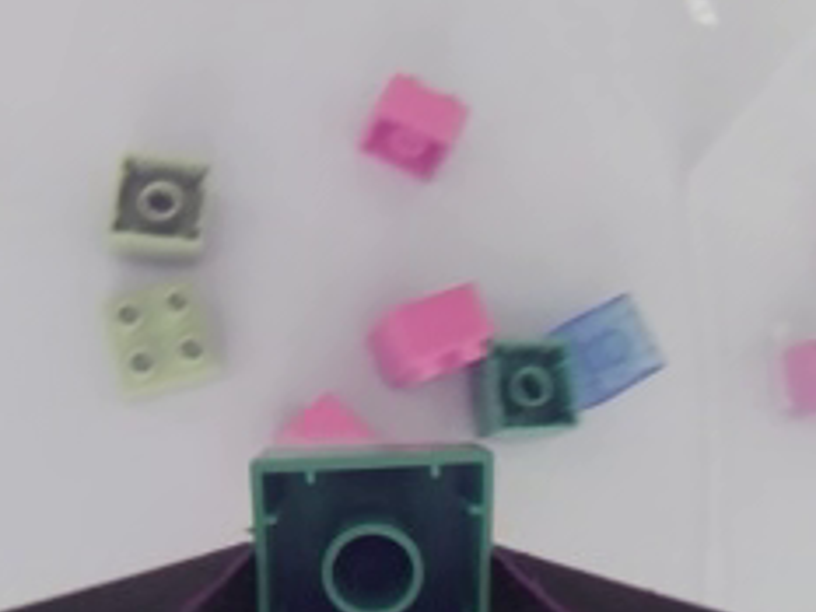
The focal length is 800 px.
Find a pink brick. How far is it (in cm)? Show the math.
Location: (411, 131)
Edge pixels: (376, 107), (454, 146)
Apparent size = √((454 − 376)² + (146 − 107)²) = 87 px
Actual size ≈ 3.1 cm
Depth = focal length × actual size / apparent size = 800 × 3.1 / 87 = 28.5 cm
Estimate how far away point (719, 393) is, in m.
0.312
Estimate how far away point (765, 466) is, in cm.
30.9
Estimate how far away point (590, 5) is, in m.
0.358
